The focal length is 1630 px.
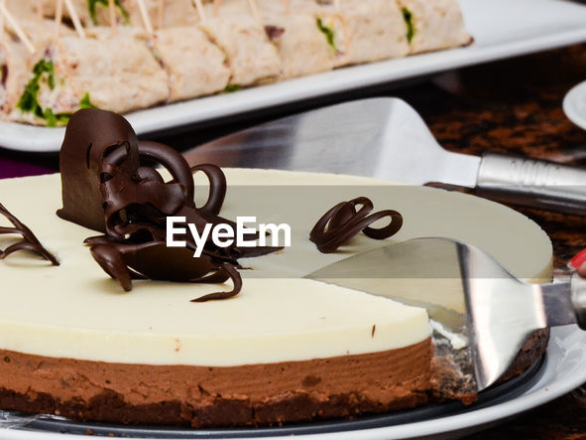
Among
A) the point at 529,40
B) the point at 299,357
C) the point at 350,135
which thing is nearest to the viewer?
the point at 299,357

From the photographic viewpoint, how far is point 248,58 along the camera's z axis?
6.48ft

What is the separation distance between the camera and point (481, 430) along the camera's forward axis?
116cm

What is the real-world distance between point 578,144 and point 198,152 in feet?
1.60

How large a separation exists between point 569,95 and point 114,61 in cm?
53

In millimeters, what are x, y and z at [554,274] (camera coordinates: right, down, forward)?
(207, 43, 1287)

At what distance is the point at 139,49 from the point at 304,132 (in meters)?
0.28

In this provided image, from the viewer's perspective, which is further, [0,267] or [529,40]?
[529,40]

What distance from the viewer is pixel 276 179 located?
1389 millimetres

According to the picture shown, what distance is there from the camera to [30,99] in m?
1.85

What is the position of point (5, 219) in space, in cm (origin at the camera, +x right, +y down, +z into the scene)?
(-22, 0, 127)

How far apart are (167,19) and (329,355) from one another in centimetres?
125

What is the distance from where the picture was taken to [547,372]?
3.87 feet

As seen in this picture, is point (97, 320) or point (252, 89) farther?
point (252, 89)

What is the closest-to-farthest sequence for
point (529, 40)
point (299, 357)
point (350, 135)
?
point (299, 357)
point (350, 135)
point (529, 40)

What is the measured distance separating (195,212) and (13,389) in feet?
0.65

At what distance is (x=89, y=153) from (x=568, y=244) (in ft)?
1.77

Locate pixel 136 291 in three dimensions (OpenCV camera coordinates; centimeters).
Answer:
(-11, 5, 114)

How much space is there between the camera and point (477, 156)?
68.6 inches

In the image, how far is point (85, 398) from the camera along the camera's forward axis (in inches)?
42.7

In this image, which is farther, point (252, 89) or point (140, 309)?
point (252, 89)

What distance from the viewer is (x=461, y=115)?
207 centimetres

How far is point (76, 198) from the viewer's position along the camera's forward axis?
4.17 ft
